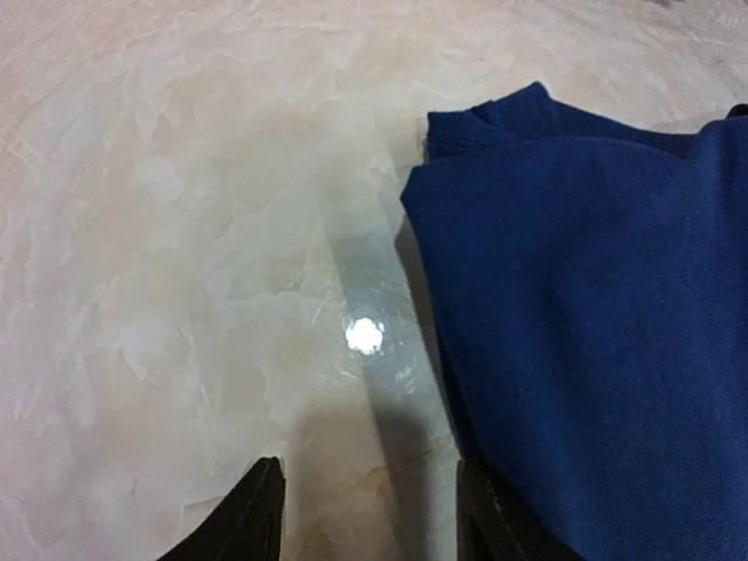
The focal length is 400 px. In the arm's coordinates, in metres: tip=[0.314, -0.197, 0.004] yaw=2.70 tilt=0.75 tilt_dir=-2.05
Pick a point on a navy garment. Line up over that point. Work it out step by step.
Navy garment: at (582, 236)
Going straight down, the gripper lands at: (371, 477)
Gap right in the image ≈ 0.055 m
Gap up in the image ≈ 0.060 m
Image right, in the arm's axes = (cos(yaw), sin(yaw)) = (cos(2.70), sin(2.70)) = (-0.904, 0.427)
Image up, in the arm's axes = (-sin(yaw), cos(yaw)) = (-0.427, -0.904)
Move = gap right × image right + gap up × image up = 0.055 × (-0.904, 0.427) + 0.060 × (-0.427, -0.904) = (-0.075, -0.031) m
Goal = tip + move = (0.314, -0.197) + (-0.075, -0.031) = (0.239, -0.228) m
Distance to move = √((-0.075)² + (-0.031)²) = 0.081 m
Lined up to begin with (within 0.02 m)? 0.081 ≥ 0.02, so no
